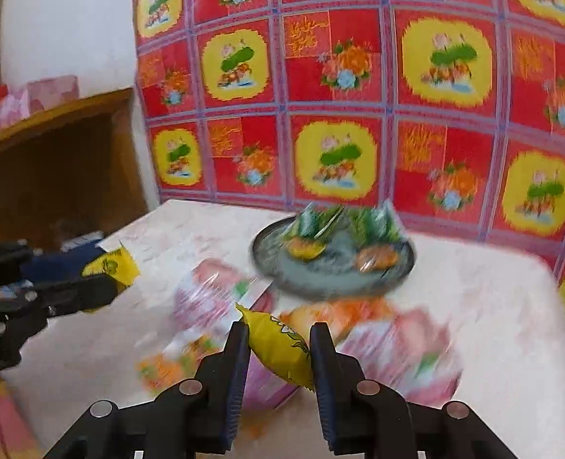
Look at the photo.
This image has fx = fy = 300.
**Determine whether the point at x=292, y=147 is positioned farther from the camera than the point at x=529, y=161. Answer yes or no.**
yes

**I'd like the distance from the camera to the point at x=358, y=76. Tell me briefly.**
Roughly 33.3 centimeters.

**The point at x=388, y=222 or the point at x=47, y=310, farther from camera? Tell me briefly.**
The point at x=388, y=222 is more distant.

